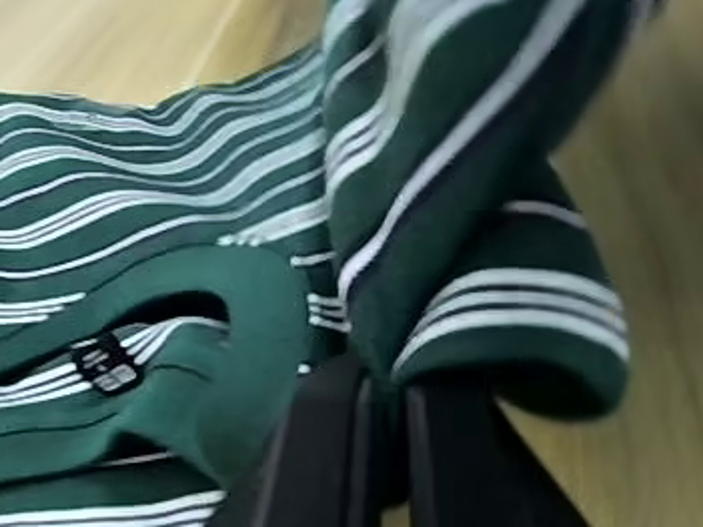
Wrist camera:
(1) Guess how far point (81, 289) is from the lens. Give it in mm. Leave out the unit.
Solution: 215
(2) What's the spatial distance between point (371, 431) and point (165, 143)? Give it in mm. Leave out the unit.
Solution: 243
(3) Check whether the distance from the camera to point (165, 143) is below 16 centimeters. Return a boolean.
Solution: False
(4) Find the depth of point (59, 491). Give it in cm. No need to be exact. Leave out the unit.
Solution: 15
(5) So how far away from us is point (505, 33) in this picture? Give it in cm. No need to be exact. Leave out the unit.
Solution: 10
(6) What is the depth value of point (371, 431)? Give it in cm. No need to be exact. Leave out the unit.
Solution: 7
